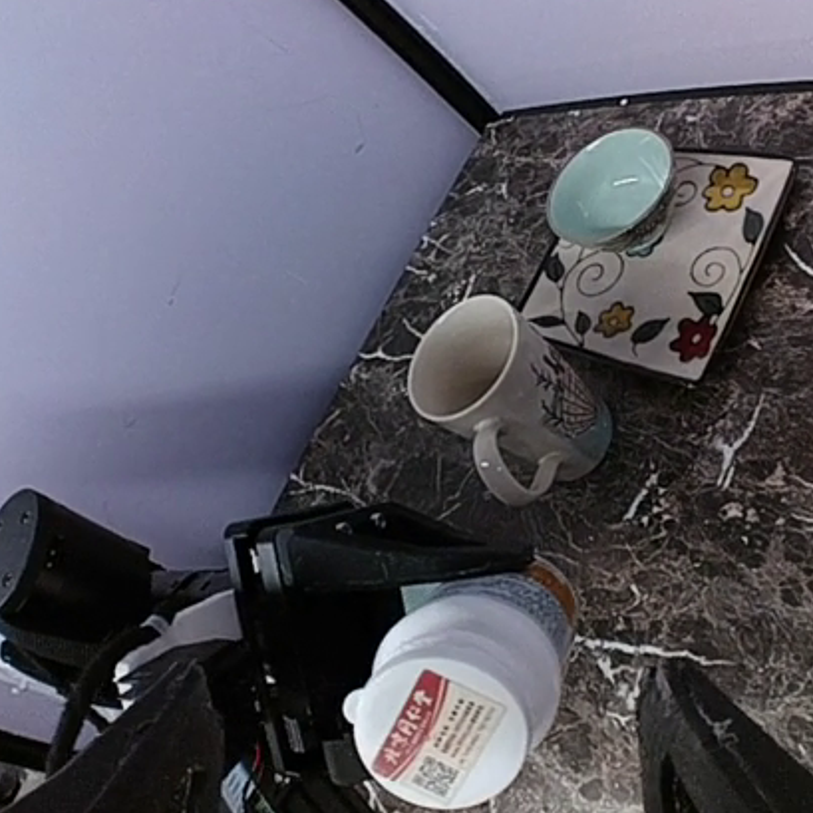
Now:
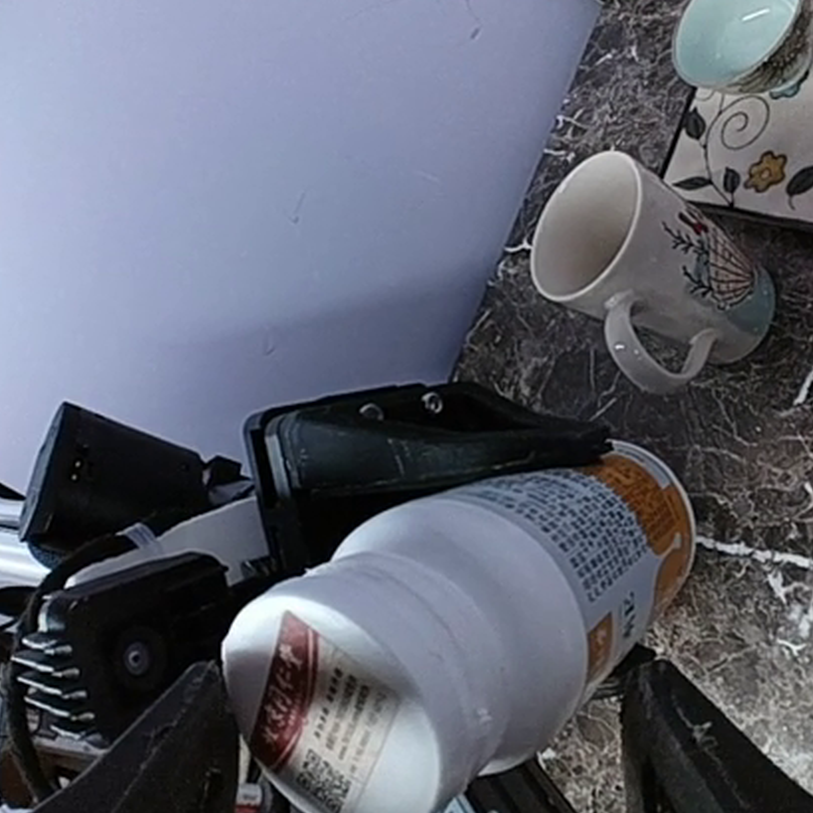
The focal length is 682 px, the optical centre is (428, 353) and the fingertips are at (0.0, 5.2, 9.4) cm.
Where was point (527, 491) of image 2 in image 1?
[507, 590]
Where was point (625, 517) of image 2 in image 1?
[558, 605]
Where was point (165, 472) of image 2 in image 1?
[122, 563]
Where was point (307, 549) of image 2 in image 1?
[293, 634]
